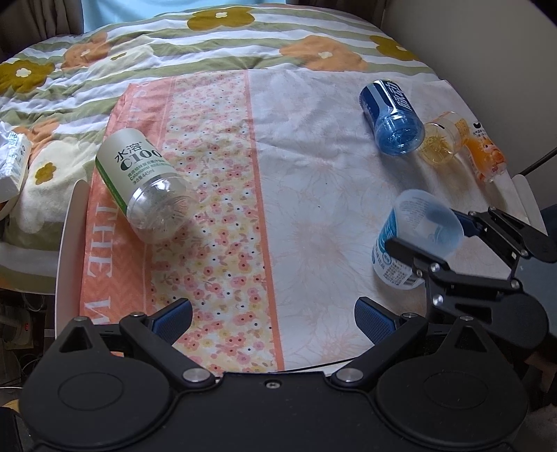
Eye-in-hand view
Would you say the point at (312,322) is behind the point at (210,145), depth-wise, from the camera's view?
no
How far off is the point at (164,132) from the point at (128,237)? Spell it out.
six inches
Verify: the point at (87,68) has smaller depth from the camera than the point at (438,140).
no
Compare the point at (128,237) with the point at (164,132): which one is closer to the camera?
the point at (128,237)
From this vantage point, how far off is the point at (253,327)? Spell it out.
eight inches
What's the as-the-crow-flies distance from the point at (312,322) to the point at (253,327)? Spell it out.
two inches
